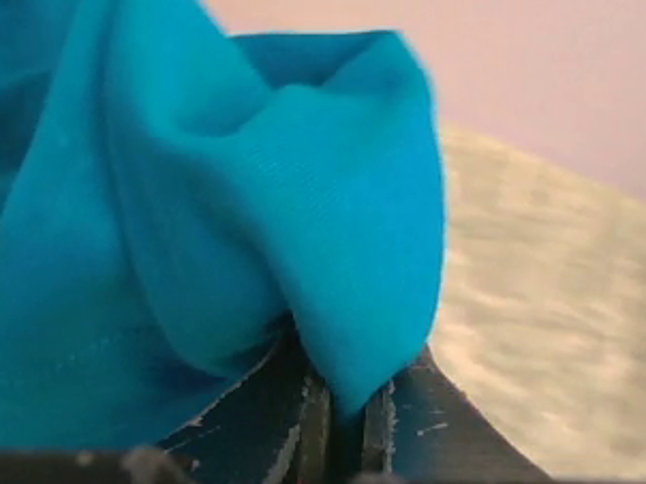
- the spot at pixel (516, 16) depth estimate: 19.5 in
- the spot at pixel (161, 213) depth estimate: 5.2 in
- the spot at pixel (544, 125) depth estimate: 24.8 in
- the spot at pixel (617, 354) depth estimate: 27.7 in
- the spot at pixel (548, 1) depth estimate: 18.8 in
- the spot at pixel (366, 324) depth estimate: 4.4 in
